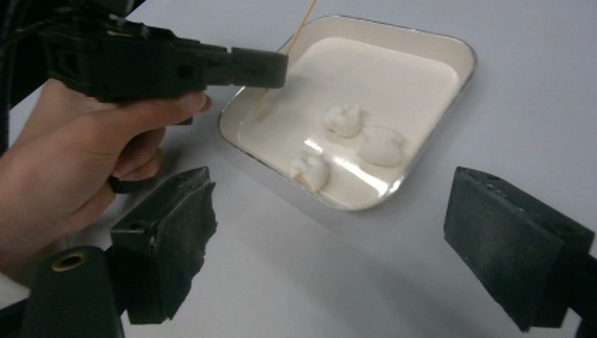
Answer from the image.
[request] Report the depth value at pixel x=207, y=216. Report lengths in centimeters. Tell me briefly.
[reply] Pixel x=207, y=216 appears at a camera distance of 8.9cm.
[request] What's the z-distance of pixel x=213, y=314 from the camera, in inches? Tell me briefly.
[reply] The camera sees pixel x=213, y=314 at a depth of 7.1in.
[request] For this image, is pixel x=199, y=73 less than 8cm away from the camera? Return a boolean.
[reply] false
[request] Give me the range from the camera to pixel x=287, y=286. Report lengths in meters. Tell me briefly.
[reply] Seen from the camera, pixel x=287, y=286 lies at a depth of 0.176m.
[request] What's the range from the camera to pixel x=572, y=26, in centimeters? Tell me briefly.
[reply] From the viewpoint of this photo, pixel x=572, y=26 is 21.1cm away.
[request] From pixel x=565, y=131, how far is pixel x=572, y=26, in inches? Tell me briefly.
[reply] The real-world distance between pixel x=565, y=131 and pixel x=572, y=26 is approximately 3.6in.
